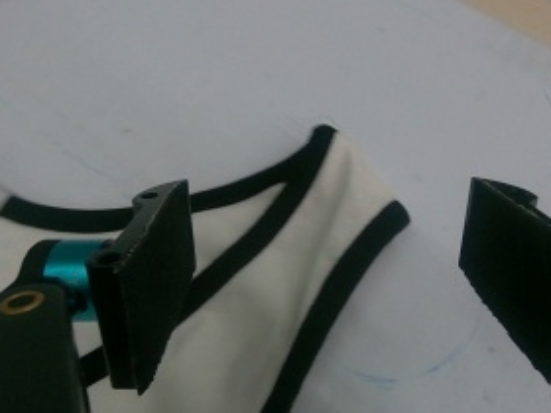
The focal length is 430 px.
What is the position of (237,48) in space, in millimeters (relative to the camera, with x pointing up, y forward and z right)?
(80, 217, -19)

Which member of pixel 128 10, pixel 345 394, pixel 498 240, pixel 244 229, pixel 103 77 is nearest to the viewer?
pixel 498 240

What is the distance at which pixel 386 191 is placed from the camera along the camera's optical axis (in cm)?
17.7

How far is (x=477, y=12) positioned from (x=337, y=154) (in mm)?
140

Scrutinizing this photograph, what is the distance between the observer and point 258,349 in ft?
0.465

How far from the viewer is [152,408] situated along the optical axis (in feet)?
0.428

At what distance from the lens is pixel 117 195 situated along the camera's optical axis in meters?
0.168

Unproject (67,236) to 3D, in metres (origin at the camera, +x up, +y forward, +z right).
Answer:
(-0.011, 0.158, -0.076)

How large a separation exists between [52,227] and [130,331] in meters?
0.109

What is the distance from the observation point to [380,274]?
0.519 feet

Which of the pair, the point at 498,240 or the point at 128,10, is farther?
the point at 128,10

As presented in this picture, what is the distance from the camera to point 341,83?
20.8cm

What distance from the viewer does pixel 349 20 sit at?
23.3cm

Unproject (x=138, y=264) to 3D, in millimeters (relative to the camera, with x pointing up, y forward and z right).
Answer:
(-10, 74, -23)

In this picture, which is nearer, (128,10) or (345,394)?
(345,394)

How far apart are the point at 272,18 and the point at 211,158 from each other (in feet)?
0.323

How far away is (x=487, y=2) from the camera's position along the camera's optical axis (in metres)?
0.250

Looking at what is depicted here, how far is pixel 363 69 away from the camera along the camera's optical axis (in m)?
0.214

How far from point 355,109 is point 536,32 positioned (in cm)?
12.7

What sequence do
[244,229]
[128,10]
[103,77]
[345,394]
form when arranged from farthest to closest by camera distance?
[128,10]
[103,77]
[244,229]
[345,394]

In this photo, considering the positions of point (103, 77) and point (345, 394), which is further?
point (103, 77)

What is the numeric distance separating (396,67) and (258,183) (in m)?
0.100
